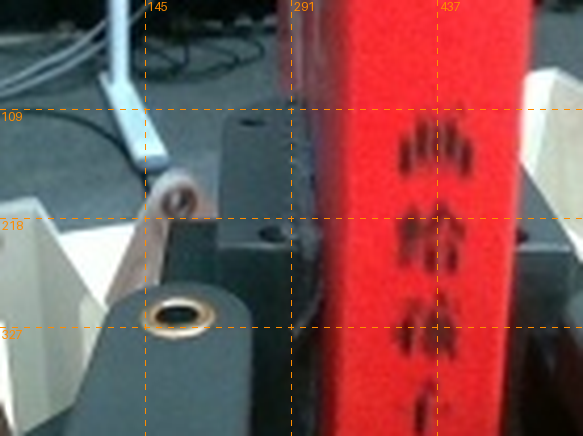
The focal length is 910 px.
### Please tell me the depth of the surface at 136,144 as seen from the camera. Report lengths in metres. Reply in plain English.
Depth: 1.896 m.

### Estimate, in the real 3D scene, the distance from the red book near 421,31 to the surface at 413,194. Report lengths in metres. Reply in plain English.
Around 0.011 m, point to point.

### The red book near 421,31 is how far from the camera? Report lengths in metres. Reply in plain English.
About 0.060 m from the camera.

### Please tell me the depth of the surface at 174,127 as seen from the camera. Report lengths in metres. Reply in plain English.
Its depth is about 2.053 m.

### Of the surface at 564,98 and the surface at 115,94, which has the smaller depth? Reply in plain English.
I'd say the surface at 564,98.

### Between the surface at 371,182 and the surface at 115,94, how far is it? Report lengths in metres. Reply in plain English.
It's about 2.040 m.

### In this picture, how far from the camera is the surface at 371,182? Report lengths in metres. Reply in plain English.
It's 0.064 m away.

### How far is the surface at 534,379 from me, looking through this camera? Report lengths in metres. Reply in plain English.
Close to 0.080 m.

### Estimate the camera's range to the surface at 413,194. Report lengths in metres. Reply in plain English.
It's 0.064 m away.

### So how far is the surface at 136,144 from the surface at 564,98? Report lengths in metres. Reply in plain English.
My estimate is 1.692 m.

